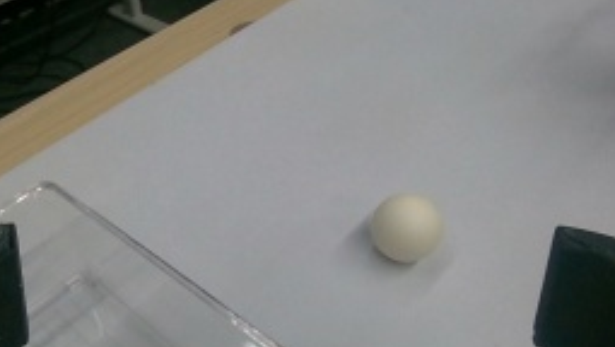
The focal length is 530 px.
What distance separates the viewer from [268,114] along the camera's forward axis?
1.411ft

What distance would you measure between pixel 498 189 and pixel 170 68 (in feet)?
1.050

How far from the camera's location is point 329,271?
318mm

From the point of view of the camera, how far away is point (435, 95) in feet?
1.489

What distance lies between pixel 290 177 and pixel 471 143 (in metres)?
0.139

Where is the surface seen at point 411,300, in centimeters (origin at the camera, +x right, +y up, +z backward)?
(5.8, -7.3, -30.6)

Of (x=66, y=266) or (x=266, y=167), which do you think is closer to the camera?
(x=66, y=266)

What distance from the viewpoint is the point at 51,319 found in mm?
283

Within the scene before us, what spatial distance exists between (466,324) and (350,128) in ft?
0.582

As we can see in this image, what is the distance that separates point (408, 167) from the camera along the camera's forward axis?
1.272 ft

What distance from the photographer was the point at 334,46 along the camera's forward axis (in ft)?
1.665

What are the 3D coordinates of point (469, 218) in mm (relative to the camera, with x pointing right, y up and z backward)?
(103, -30, -355)

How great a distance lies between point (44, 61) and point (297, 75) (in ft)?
5.421

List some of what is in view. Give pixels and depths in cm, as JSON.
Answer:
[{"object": "ball", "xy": [406, 227], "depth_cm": 30.0}]

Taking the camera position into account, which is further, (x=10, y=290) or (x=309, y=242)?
(x=309, y=242)

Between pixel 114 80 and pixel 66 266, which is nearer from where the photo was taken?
pixel 66 266

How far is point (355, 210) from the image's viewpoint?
35.6cm

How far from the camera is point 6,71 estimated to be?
1742 millimetres
